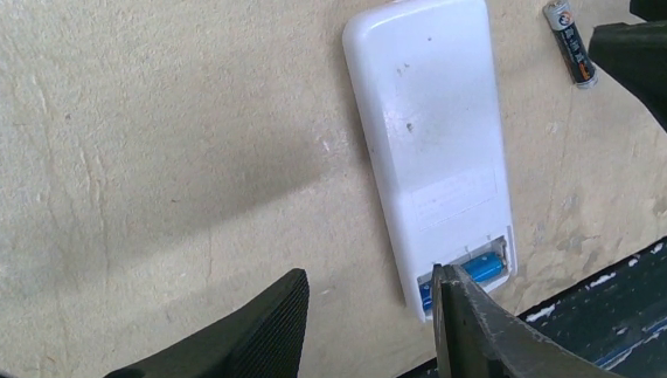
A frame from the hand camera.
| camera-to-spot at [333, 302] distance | 0.213 meters |
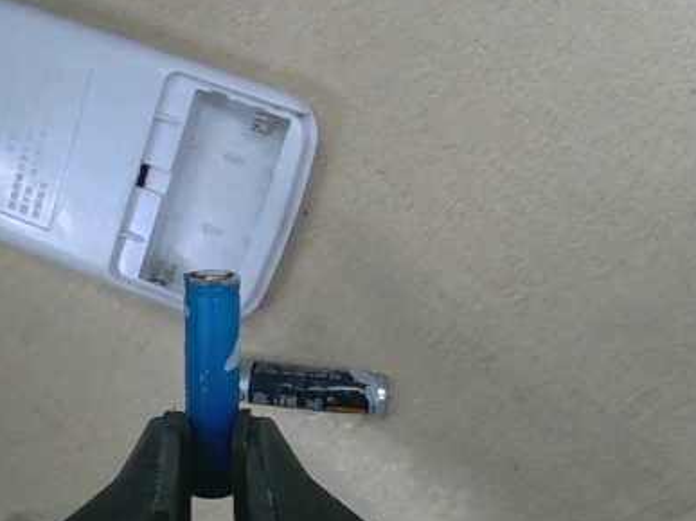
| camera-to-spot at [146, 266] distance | 0.174 meters |
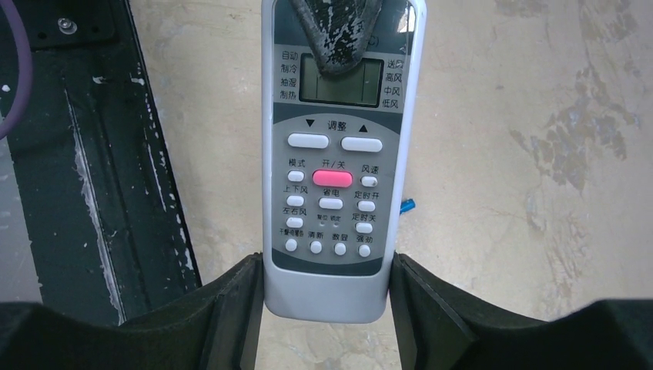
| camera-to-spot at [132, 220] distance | 0.284 meters |
